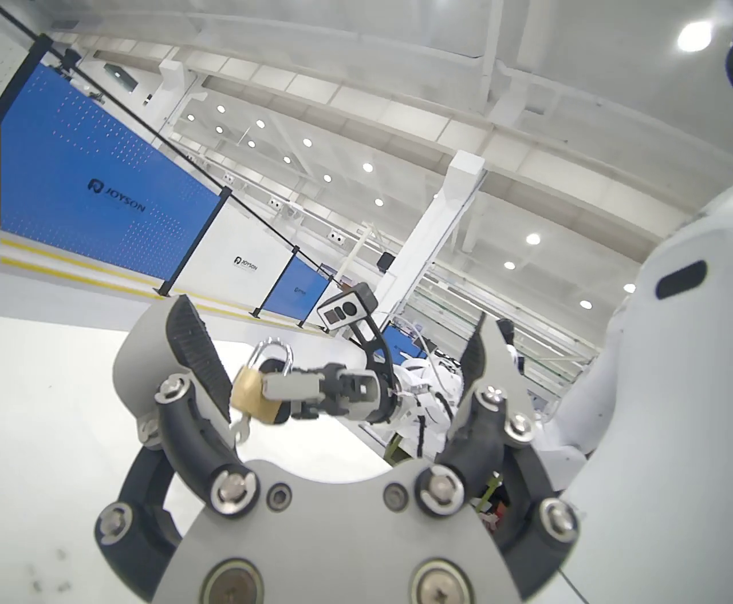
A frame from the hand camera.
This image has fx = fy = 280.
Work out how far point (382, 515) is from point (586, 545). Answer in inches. ~15.0 inches
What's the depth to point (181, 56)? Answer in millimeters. ~6299 millimeters
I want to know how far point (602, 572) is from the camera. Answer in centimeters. ~23.4 centimeters
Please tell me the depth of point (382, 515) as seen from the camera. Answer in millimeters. ~61 millimeters
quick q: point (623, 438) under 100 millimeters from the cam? no
